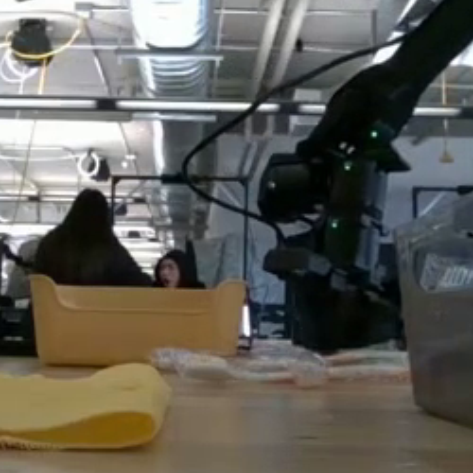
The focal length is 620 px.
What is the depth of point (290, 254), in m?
0.546
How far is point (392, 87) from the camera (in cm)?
58.2
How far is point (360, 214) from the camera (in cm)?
58.3
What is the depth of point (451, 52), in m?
0.575
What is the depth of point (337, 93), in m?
0.613
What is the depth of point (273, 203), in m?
0.662
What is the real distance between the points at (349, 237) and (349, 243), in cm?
0.6
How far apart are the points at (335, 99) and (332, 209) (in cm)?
10.8
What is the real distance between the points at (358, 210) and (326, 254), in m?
0.070
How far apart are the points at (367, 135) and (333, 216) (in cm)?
8.6
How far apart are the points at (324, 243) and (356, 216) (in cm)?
4.0
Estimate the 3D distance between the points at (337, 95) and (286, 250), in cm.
17.5
